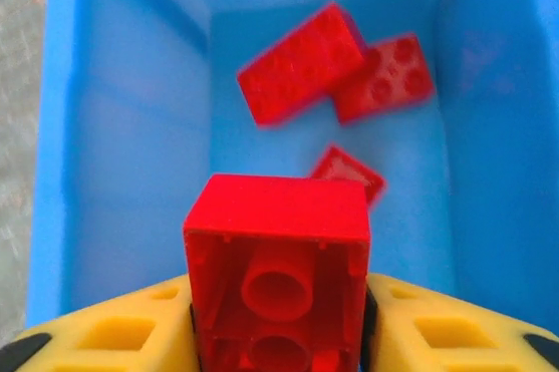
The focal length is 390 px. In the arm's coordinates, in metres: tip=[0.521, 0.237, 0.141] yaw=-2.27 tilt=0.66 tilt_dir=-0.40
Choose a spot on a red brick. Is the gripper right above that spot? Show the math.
Red brick: pixel (279, 284)
Where the gripper would land: (285, 291)
Offset right in the picture ≈ 0.004 m
Offset up in the picture ≈ 0.005 m
Picture right, in the arm's axes = (cos(yaw), sin(yaw)) = (cos(-2.27), sin(-2.27)) = (-0.644, -0.765)
Picture up, in the arm's axes = (-sin(yaw), cos(yaw)) = (0.765, -0.644)
Move = offset right × picture right + offset up × picture up = 0.004 × (-0.644, -0.765) + 0.005 × (0.765, -0.644) = (0.001, -0.006) m
Target = tip + move = (0.521, 0.237) + (0.001, -0.006) = (0.522, 0.231) m
Length of the move = √(0.001² + (-0.006)²) = 0.006 m
Lined up (within 0.02 m)? 0.006 < 0.02, so yes
